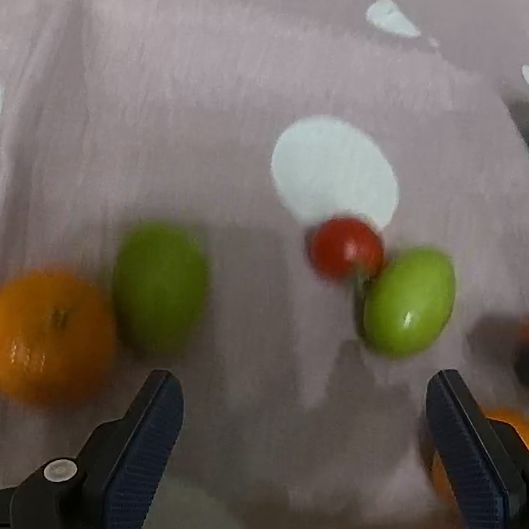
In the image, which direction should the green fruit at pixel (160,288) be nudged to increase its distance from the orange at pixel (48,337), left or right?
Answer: Right
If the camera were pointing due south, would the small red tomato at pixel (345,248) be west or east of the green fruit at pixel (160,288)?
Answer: West
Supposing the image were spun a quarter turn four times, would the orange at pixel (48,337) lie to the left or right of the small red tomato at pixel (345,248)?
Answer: Left
